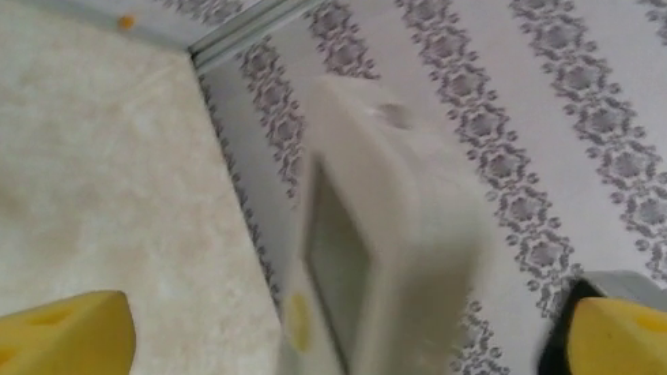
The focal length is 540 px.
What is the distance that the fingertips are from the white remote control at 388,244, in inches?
Estimated at 1.1 inches.
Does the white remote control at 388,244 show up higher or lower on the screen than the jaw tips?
The white remote control at 388,244 is higher in the 2D image.
